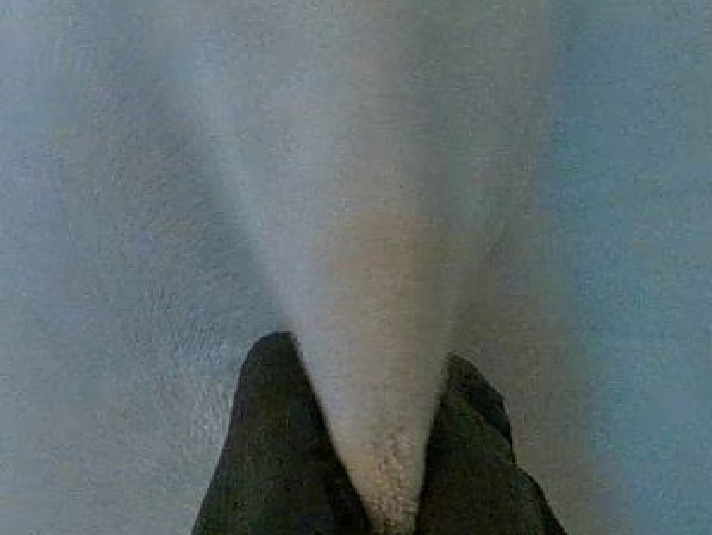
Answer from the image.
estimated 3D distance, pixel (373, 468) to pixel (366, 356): 1 cm.
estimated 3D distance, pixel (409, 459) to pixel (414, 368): 1 cm.
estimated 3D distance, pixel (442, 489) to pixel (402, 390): 1 cm.
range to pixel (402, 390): 7 cm.
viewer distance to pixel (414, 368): 7 cm.
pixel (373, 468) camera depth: 6 cm.
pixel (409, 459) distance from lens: 6 cm.
